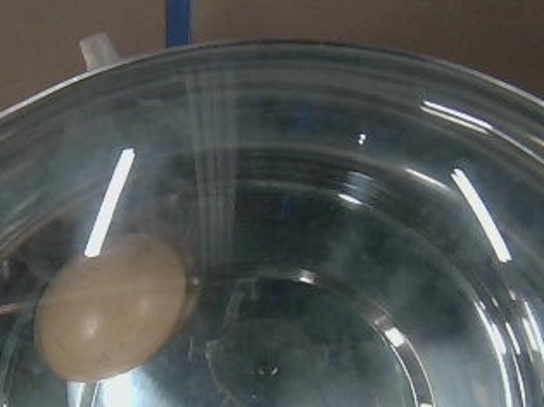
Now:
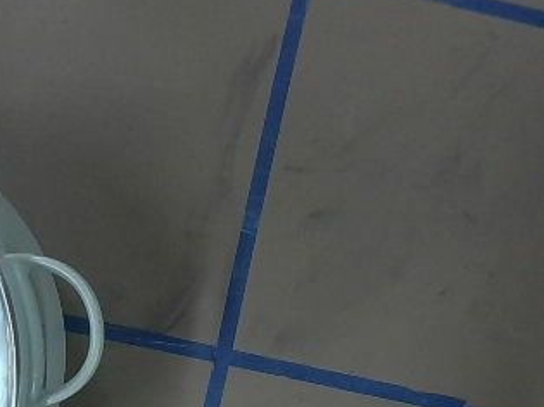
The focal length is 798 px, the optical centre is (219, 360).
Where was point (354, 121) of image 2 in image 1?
out of view
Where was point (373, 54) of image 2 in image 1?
out of view
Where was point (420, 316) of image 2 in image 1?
out of view
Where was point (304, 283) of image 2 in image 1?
out of view
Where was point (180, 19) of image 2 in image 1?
out of view
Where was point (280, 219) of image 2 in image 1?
out of view
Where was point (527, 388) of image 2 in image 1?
out of view
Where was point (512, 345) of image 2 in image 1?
out of view
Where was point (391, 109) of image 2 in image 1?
out of view
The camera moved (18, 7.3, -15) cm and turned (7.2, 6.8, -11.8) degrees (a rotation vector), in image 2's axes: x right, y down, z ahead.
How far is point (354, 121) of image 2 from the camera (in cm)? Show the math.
Same point in image 1: out of view, so can't triangulate
Estimated depth ≈ 48.0 cm
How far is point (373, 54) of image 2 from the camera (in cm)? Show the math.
Same point in image 1: out of view, so can't triangulate
Estimated depth ≈ 47.6 cm
